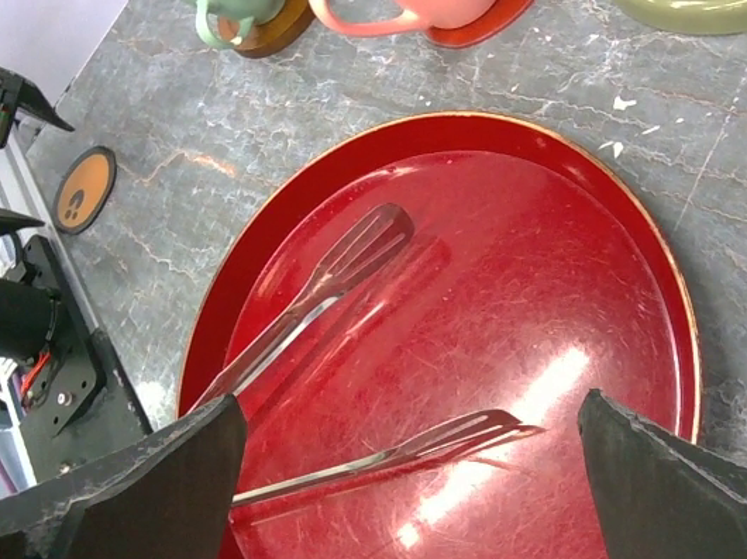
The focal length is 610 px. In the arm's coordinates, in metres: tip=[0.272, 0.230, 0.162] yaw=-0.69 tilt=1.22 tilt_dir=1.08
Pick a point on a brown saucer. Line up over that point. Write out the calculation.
Brown saucer: pixel (276, 34)
Spot straight below the gripper: (573, 458)
Offset right in the picture ≈ -0.190 m
Offset up in the picture ≈ 0.312 m
Picture right, in the arm's axes = (cos(yaw), sin(yaw)) = (cos(-0.69), sin(-0.69)) = (0.771, -0.637)
Picture up, in the arm's axes = (-sin(yaw), cos(yaw)) = (0.637, 0.771)
Move = offset right * picture right + offset up * picture up = -0.190 * (0.771, -0.637) + 0.312 * (0.637, 0.771) = (0.052, 0.362) m
New position = tip + move = (0.272, 0.230) + (0.052, 0.362) = (0.324, 0.592) m
Length of the move = sqrt(0.052^2 + 0.362^2) = 0.366 m
Already lined up (within 0.02 m)? 0.366 >= 0.02, so no
